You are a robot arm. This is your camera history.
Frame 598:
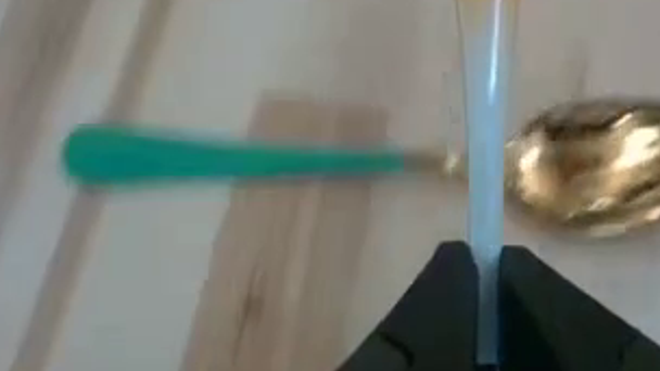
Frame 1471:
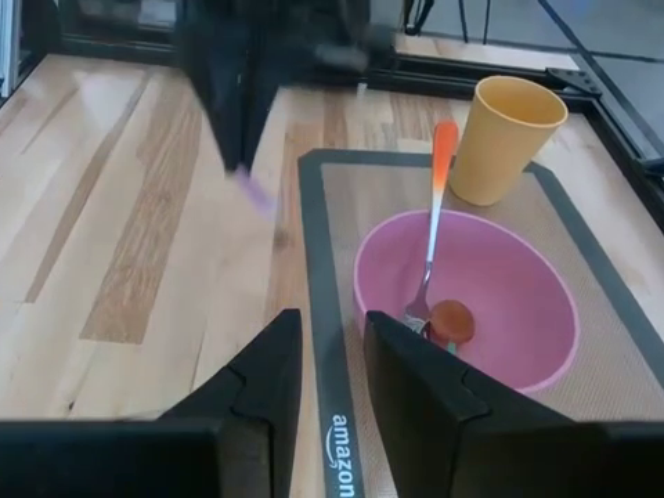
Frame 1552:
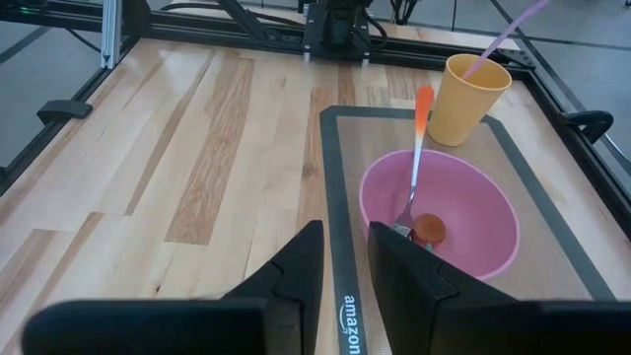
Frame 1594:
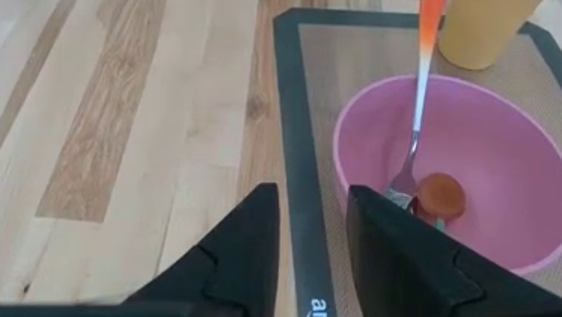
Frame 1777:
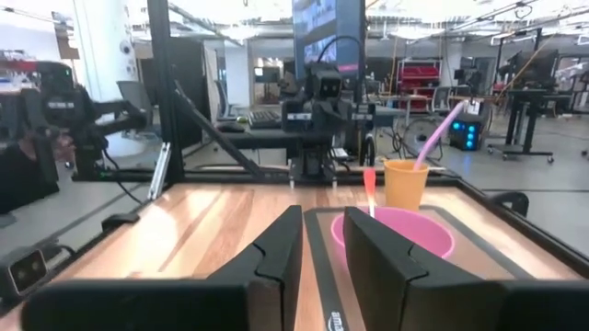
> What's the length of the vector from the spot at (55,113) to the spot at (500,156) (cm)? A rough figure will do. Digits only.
527
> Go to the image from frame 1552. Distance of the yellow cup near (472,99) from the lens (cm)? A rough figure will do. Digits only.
39
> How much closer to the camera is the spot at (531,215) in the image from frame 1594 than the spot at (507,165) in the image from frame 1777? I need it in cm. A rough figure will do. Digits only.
373
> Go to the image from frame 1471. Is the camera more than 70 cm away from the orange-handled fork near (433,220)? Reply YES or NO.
NO
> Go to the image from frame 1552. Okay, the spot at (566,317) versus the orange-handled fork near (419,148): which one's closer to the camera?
spot at (566,317)
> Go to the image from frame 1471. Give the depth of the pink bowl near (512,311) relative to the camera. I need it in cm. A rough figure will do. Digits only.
35
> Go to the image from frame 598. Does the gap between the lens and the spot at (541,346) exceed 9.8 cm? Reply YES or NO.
NO
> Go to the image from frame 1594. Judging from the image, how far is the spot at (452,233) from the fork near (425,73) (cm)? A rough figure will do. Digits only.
11
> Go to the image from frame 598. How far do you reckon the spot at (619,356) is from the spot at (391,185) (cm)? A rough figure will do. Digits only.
12
